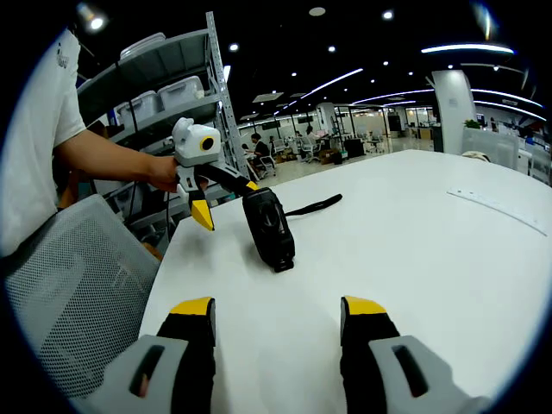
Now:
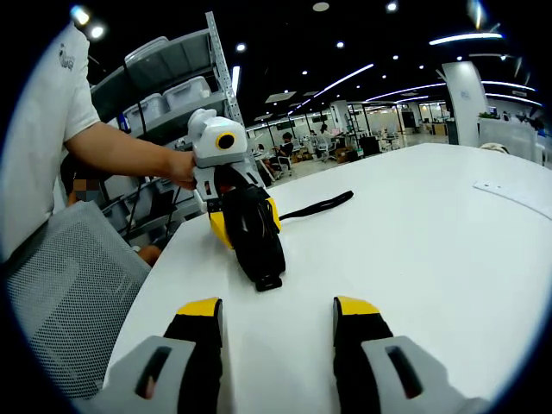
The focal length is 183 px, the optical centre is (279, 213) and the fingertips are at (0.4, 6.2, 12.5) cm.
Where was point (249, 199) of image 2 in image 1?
[267, 201]
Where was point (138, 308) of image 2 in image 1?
[152, 300]
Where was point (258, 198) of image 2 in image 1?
[273, 200]
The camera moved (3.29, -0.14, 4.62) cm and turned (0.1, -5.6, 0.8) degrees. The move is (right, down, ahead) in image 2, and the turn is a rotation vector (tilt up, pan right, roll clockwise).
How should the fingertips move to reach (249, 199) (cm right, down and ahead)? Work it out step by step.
Match in image 1: (267, 201)
Lens distortion: small
Without the rotation = (267, 201) rotated by (-0.1, 5.6, -0.8) degrees = (285, 201)
Disparity in x = 285 - 249 = 36 px
Pixels from centre = 285 - 279 = 6 px
Depth = (focal length · move right - pixels from centre · move ahead) / disparity = (183 · 3.29 - 6 · 4.62) / 36 = (602.07 - 27.72) / 36 = 574.35 / 36 = 16.0 cm
Right of the camera = (x - centre x) · depth / focal length = (249 - 279) · 16.0 / 183 = -2.6 cm
Down from the camera = (y - centre y) · depth / focal length = (199 - 213) · 16.0 / 183 = -1.2 cm
Offset = (right, down, depth) - fingertips = (-2.6, -1.2, 16.0) - (0.4, 6.2, 12.5) = (-3.0, -7.4, 3.5) cm
If I closed now, would that point be between the fingertips? no
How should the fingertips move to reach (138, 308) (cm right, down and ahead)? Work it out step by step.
Match in image 1: (152, 300)
Lens distortion: too large to triangulate
Estimated depth ≈ 16.0 cm
Right of the camera ≈ -18.2 cm
Down from the camera ≈ 12.3 cm
Offset = (right, down, depth) - fingertips = (-18.2, 12.3, 16.0) - (0.4, 6.2, 12.5) = (-18.6, 6.1, 3.5) cm
If I closed now, would that point be between the fingertips? no
